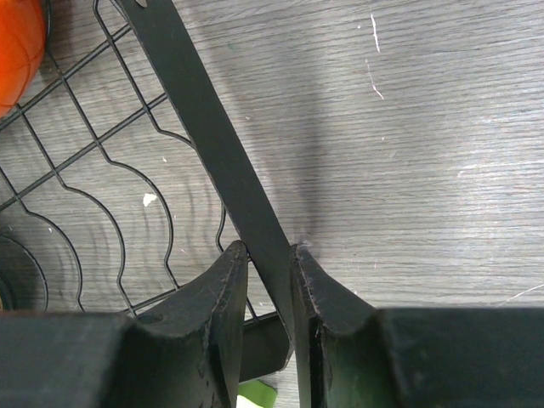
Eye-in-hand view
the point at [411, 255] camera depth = 19 cm
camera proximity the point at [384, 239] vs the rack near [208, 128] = the rack near [208, 128]
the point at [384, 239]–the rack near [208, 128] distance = 11 cm
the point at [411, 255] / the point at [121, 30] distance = 20 cm
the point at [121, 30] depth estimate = 20 cm
